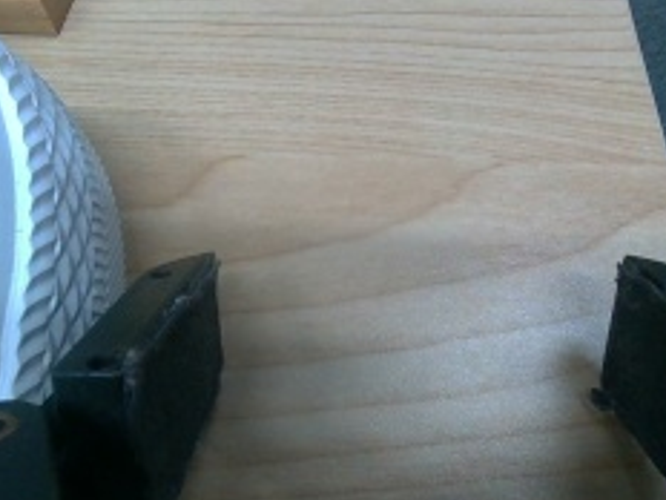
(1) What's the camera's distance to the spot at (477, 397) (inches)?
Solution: 4.2 inches
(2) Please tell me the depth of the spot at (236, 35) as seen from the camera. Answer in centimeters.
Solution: 15.2 centimeters
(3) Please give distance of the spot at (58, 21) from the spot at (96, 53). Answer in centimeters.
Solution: 1.3 centimeters
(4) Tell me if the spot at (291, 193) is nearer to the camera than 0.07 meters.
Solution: Nope
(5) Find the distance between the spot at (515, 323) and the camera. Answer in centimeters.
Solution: 11.3 centimeters
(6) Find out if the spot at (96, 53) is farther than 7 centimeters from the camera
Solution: Yep
